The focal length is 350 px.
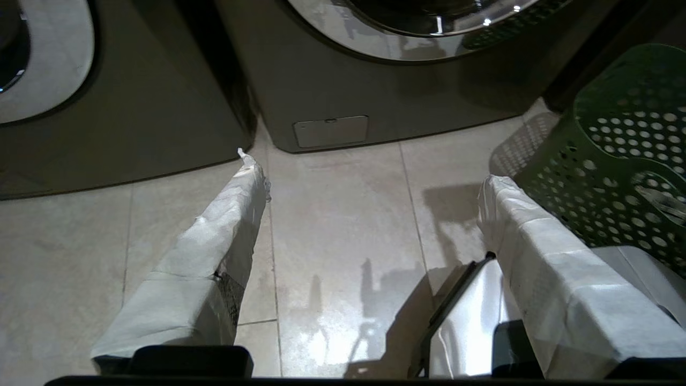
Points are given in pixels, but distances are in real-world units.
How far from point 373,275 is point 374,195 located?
0.197 m

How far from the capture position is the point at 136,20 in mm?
463

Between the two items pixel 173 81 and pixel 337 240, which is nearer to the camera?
pixel 173 81

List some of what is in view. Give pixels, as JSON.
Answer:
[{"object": "basket", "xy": [617, 161]}]

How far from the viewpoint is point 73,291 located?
816 mm

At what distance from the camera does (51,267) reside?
32.75 inches

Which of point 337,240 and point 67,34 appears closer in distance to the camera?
point 67,34

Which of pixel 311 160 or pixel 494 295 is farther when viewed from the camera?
pixel 311 160

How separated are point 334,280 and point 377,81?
0.442 meters

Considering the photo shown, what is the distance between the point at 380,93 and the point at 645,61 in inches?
19.04

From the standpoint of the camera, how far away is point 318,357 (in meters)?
0.746

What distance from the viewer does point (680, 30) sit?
633mm

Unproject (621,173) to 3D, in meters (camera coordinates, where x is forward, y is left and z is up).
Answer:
(0.535, -0.437, 0.037)

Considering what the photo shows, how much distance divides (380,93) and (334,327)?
510 millimetres

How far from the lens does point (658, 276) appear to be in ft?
1.757

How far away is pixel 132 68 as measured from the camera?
53.4 centimetres

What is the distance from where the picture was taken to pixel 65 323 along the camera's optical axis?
79.9 centimetres

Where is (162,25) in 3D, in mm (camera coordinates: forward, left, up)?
(486, 252, 242)
